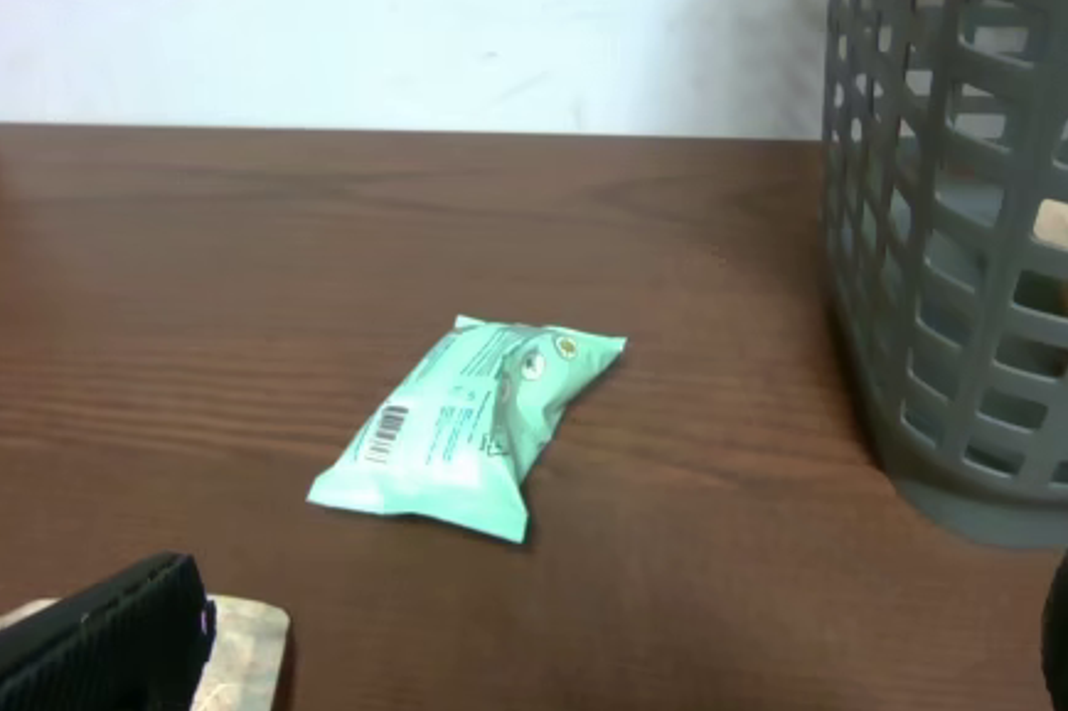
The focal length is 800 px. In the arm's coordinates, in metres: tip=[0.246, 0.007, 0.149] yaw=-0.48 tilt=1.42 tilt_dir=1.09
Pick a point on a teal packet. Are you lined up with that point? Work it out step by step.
Teal packet: pixel (441, 453)
Where the gripper would land, going straight down: below the image
Offset right in the image ≈ -0.053 m
Offset up in the image ≈ 0.153 m
Image right, in the arm's axes = (cos(yaw), sin(yaw)) = (cos(-0.48), sin(-0.48)) = (0.887, -0.462)
Image up, in the arm's axes = (-sin(yaw), cos(yaw)) = (0.462, 0.887)
Move = offset right × image right + offset up × image up = -0.053 × (0.887, -0.462) + 0.153 × (0.462, 0.887) = (0.024, 0.160) m
Target = tip + move = (0.246, 0.007) + (0.024, 0.160) = (0.270, 0.167) m
Length of the move = √(0.024² + 0.160²) = 0.162 m
Lined up (within 0.02 m)? 0.162 ≥ 0.02, so no
